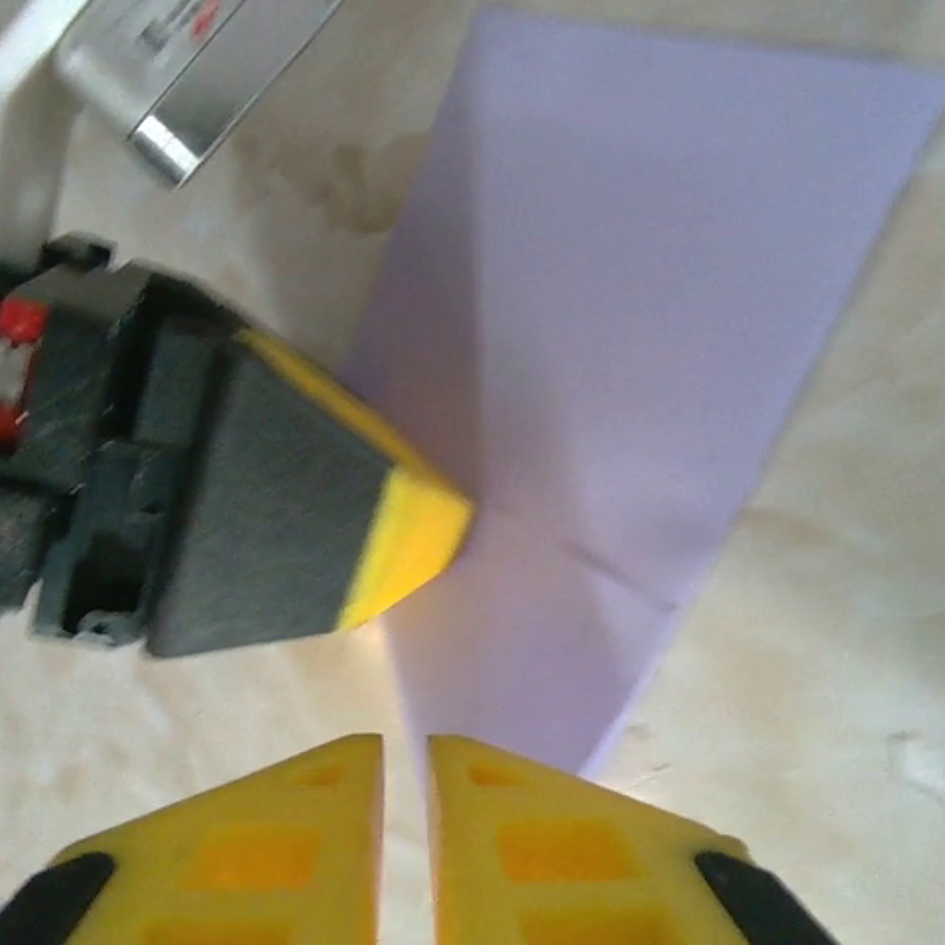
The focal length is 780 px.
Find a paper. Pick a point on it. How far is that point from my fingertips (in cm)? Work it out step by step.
Where the fingertips would meet: at (407, 773), depth ≈ 9.3 cm
Paper: at (638, 294), depth ≈ 15.6 cm
Forward = object depth - fingertip depth = 15.6 - 9.3 = 6.3 cm
Right of the fingertips ≈ 4.7 cm
Down from the fingertips ≈ -7.3 cm
Straight-line distance = √(forward² + right² + down²) = √(6.3² + 4.7² + (-7.3)²) = 10.7 cm
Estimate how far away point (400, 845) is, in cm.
18.7
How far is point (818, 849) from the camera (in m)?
0.14
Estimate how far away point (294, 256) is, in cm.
20.4
